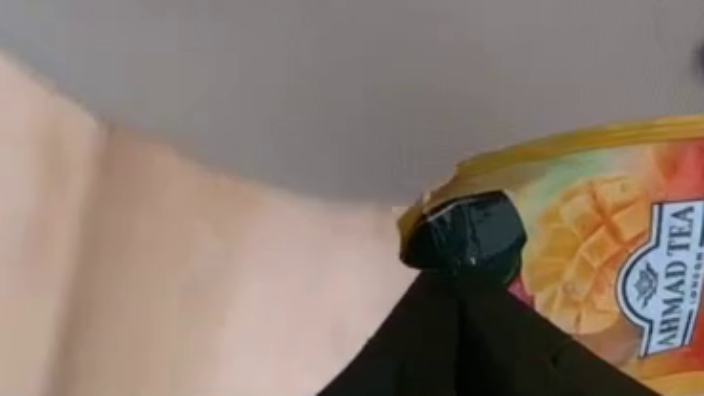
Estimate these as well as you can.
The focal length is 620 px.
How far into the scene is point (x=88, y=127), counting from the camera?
~170mm
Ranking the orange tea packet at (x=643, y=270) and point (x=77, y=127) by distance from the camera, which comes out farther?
point (x=77, y=127)
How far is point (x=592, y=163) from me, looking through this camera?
~107mm
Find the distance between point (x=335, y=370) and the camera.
~190mm
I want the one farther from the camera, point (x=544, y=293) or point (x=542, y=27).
point (x=542, y=27)
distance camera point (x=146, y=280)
~180mm
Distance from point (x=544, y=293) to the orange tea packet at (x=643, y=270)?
~21mm
